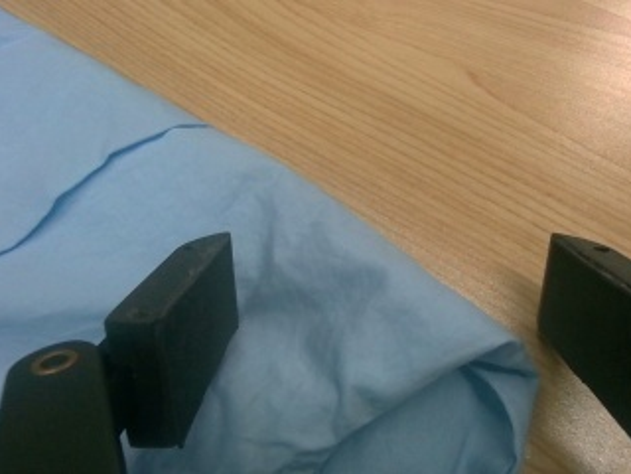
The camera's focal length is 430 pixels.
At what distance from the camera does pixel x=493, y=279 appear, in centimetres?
10.7 centimetres
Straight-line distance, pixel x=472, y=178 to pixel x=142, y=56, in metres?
0.124 metres
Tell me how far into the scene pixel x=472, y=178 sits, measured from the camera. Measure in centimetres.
12.1 centimetres
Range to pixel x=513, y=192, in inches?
4.6 inches
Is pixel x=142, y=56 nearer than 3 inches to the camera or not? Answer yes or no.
no
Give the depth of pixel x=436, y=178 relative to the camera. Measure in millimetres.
123 millimetres
